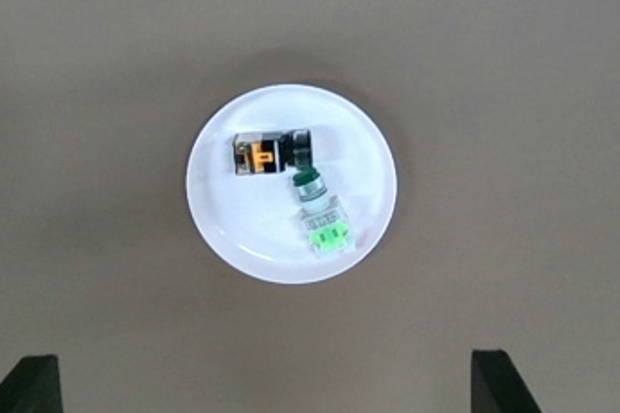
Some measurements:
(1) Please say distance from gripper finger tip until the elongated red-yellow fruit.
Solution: I don't see any elongated red-yellow fruit in this image.
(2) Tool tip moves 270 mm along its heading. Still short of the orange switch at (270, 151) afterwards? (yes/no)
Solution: Yes.
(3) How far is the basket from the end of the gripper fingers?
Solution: I can't tell, because I don't see any basket.
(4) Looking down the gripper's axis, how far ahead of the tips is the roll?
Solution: I can't tell, because I don't see any roll.
